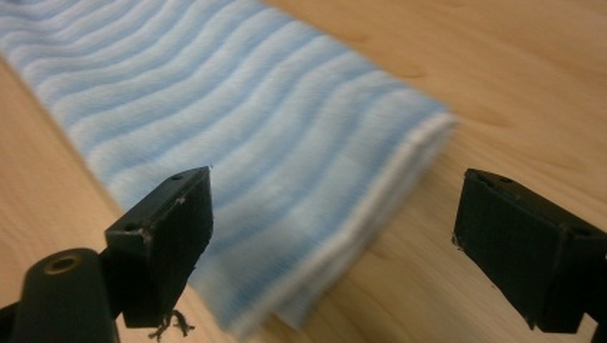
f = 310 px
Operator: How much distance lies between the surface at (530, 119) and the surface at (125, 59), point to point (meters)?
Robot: 0.236 m
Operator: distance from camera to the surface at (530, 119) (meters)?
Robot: It's about 0.157 m away.
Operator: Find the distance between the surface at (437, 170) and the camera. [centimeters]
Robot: The depth is 14.8 cm.
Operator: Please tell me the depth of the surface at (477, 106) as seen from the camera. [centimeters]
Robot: The depth is 16.2 cm.
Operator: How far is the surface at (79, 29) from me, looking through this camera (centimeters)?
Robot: About 21.1 cm from the camera.
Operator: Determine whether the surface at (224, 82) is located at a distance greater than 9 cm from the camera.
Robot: yes
